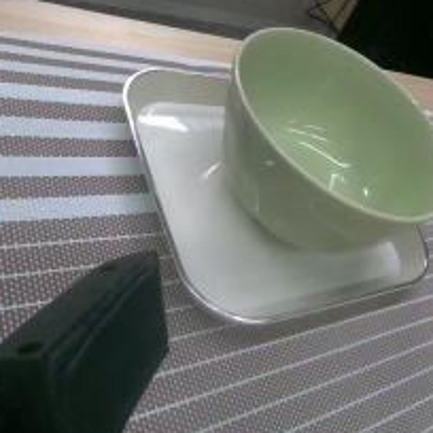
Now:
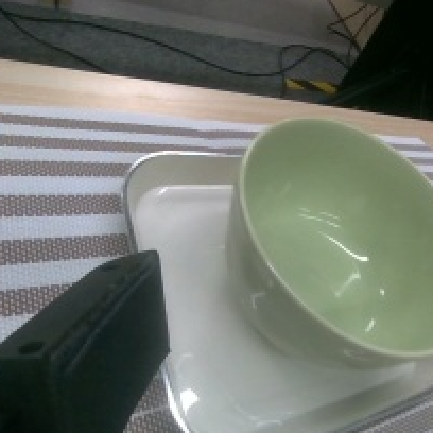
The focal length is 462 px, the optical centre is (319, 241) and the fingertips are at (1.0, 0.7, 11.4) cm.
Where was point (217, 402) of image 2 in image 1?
[223, 281]
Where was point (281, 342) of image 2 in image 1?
[280, 229]
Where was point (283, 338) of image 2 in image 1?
[279, 218]
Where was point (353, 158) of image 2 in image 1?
[335, 70]
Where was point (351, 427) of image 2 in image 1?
[342, 303]
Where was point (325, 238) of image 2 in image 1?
[310, 149]
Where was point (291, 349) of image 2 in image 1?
[289, 234]
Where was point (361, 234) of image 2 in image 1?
[344, 144]
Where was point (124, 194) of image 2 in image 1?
[123, 105]
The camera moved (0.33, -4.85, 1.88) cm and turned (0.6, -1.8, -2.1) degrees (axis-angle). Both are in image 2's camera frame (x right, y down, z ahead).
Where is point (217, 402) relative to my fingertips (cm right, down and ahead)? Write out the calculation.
Match in image 1: (223, 281)
Lens distortion: small
With the camera's turn undone = (223, 281) rotated by (-0.6, 1.8, 2.1) degrees = (236, 282)
Disparity in y = 282 - 402 = -120 px
Pixels from centre = 282 - 241 = 41 px
Depth = (focal length × move down - pixels from centre × move ahead) / disparity = (462 × (-4.85) - 41 × 1.88) / (-120) = (-2240.7 - 77.08) / (-120) = -2317.78 / (-120) = 19.3 cm
Right of the camera = (x - centre x) × depth / focal length = (217 - 319) × 19.3 / 462 = -4.3 cm
Down from the camera = (y - centre y) × depth / focal length = (402 - 241) × 19.3 / 462 = 6.7 cm
Offset = (right, down, depth) - fingertips = (-4.3, 6.7, 19.3) - (1.0, 0.7, 11.4) = (-5.3, 6.0, 7.9) cm
Would closing now pinch that exact spot? no
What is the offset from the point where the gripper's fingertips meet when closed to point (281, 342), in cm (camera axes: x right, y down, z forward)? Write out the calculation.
Match in image 1: (280, 229)
Lens distortion: small
With the camera's turn undone = (280, 229) rotated by (-0.6, 1.8, 2.1) degrees = (295, 233)
Disparity in y = 233 - 342 = -109 px
Pixels from centre = 233 - 241 = -8 px
Depth = (focal length × move down - pixels from centre × move ahead) / disparity = (462 × (-4.85) - (-8) × 1.88) / (-109) = (-2240.7 - (-15.04)) / (-109) = -2225.66 / (-109) = 20.4 cm
Right of the camera = (x - centre x) × depth / focal length = (281 - 319) × 20.4 / 462 = -1.7 cm
Down from the camera = (y - centre y) × depth / focal length = (342 - 241) × 20.4 / 462 = 4.5 cm
Offset = (right, down, depth) - fingertips = (-1.7, 4.5, 20.4) - (1.0, 0.7, 11.4) = (-2.7, 3.8, 9.0) cm
Would closing now pinch that exact spot? no
